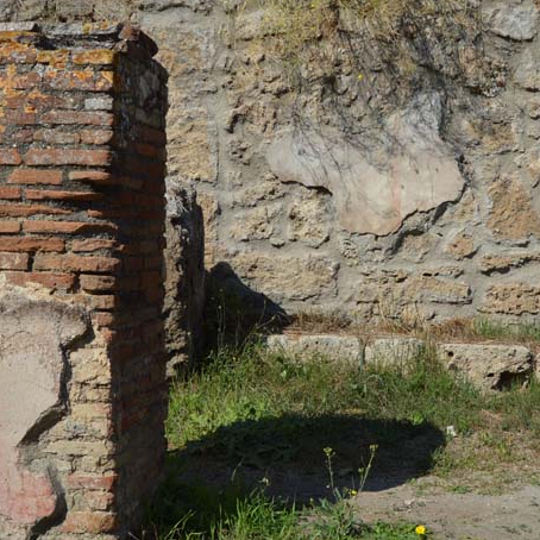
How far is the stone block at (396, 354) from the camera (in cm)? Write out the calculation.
Edges: (364, 349), (420, 352)
Physical size ≈ 31.1 cm
Size in pixels = √((420 - 364)² + (352 - 349)²) = 56 px
Focal length ≈ 990 px
Distance = focal length · physical size / size in pixels = 990 · 31.1 / 56 = 549.8 cm
